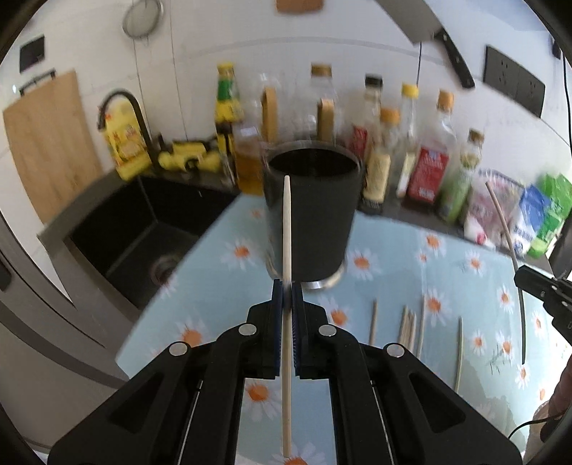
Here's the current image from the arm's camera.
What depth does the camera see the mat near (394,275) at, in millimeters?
around 302 mm
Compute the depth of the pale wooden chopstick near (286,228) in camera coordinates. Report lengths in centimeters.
around 14.3 cm
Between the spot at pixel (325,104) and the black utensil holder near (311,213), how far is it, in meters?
around 0.190 m
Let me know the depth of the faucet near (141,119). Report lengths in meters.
around 0.448 m
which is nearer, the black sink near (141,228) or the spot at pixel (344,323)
the spot at pixel (344,323)
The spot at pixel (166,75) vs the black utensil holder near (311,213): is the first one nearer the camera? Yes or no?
no
